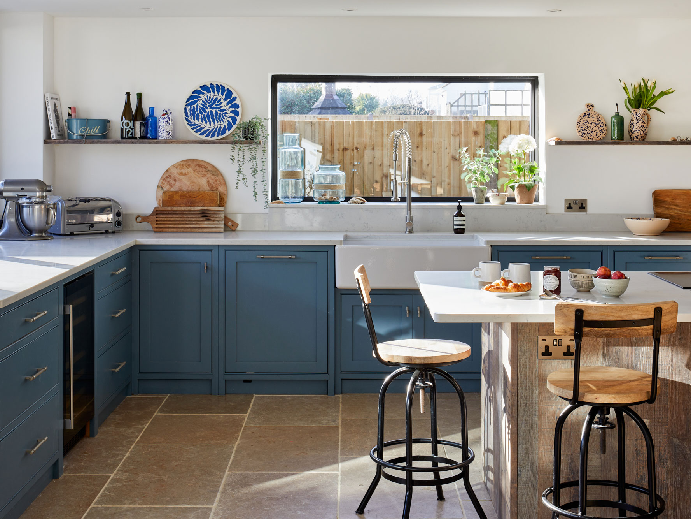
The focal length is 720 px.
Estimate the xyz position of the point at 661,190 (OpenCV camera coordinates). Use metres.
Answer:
(2.03, -0.44, 4.65)

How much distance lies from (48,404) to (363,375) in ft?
5.97

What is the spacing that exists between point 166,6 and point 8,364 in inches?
100

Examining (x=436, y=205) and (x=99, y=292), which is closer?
(x=99, y=292)

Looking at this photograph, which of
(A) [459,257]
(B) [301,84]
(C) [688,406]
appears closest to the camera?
(C) [688,406]

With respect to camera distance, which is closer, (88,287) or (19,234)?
(88,287)

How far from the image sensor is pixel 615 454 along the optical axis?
7.93 feet

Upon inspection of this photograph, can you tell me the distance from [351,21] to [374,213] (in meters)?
1.21

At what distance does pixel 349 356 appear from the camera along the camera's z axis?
4117 mm

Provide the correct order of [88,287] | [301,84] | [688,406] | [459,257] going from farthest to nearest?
[301,84] > [459,257] > [88,287] > [688,406]

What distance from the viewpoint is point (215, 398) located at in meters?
4.08

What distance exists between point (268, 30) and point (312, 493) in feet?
9.59

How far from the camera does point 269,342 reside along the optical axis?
4090mm

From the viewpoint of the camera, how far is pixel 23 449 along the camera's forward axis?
2.59 m

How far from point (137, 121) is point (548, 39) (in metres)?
2.62

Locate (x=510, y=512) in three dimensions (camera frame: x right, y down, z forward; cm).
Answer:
(55, 84, 241)

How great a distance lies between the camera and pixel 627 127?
459 centimetres

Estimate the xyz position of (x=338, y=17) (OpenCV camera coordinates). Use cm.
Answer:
(-4, -151, 452)

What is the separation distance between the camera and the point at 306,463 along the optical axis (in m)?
3.15

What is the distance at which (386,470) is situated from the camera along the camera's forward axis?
3.10m

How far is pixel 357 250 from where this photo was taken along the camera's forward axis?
398 centimetres

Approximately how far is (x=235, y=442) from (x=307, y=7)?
2498 mm

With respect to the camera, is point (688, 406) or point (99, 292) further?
point (99, 292)
